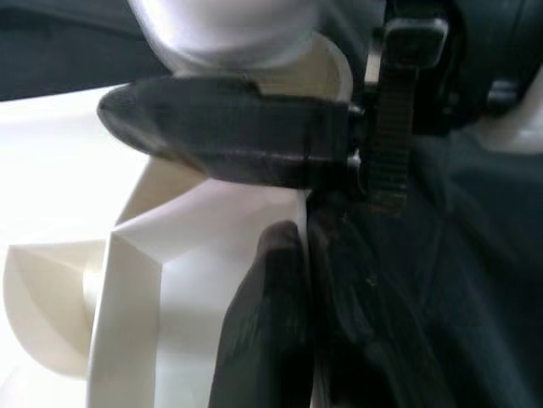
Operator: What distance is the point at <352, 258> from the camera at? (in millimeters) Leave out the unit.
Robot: 65
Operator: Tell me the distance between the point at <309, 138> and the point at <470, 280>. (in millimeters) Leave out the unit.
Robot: 88
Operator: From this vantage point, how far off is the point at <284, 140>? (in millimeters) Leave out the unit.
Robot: 78
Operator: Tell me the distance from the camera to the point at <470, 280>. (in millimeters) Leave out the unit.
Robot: 123
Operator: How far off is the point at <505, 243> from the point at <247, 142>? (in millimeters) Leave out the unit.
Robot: 102
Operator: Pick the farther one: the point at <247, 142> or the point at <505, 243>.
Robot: point at <505, 243>
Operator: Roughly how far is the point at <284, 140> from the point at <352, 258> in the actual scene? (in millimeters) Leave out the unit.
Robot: 30
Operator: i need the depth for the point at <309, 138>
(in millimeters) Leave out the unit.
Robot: 78
